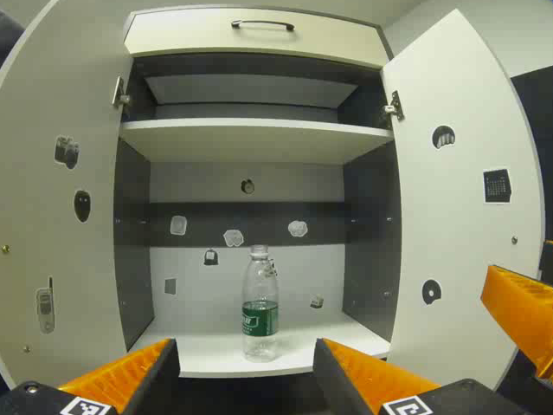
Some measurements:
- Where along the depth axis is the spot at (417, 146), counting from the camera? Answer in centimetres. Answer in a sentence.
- Relative to the camera, the spot at (417, 146) sits at a depth of 37.7cm.
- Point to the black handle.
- (262, 22)
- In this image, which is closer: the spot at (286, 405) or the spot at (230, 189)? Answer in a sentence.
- Checking the spot at (286, 405) against the spot at (230, 189), the one with less depth is the spot at (286, 405).
